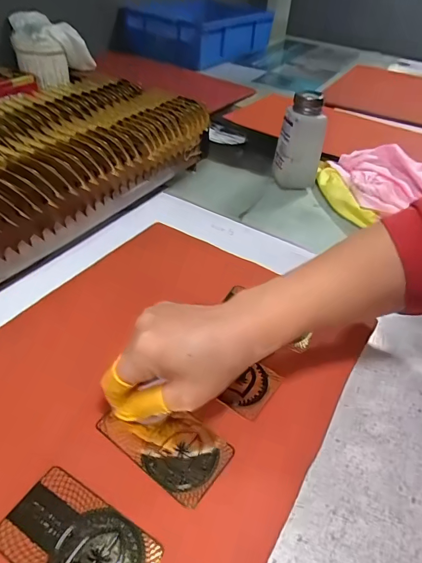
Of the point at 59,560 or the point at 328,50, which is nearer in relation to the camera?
the point at 59,560

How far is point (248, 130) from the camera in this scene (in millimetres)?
703

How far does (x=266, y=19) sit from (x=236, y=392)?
1.157 meters

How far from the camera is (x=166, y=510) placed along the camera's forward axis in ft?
0.803

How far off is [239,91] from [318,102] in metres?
0.381

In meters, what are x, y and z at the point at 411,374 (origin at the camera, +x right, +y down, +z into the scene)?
(0.171, 0.079, 0.346)

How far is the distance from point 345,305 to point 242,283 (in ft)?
0.462

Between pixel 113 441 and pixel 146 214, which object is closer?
pixel 113 441

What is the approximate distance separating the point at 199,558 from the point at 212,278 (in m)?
0.231

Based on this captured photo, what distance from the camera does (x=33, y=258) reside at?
0.390 m

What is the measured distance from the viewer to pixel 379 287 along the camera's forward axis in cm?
27.8

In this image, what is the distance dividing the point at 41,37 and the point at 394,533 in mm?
871

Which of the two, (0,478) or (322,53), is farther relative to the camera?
(322,53)

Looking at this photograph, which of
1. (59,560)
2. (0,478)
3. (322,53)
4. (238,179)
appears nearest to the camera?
(59,560)

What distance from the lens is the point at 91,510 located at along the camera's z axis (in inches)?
9.47

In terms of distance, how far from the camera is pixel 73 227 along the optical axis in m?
0.422

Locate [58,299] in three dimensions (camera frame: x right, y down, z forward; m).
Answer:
(-0.144, 0.017, 0.385)

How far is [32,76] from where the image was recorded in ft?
2.449

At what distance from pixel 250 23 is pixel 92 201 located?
2.923 feet

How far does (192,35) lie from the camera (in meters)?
0.920

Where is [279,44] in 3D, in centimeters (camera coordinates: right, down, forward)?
(23.5, -81.0, 135.4)

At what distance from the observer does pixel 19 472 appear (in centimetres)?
25.3

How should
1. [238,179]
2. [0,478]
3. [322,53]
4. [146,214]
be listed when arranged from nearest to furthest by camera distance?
[0,478], [146,214], [238,179], [322,53]
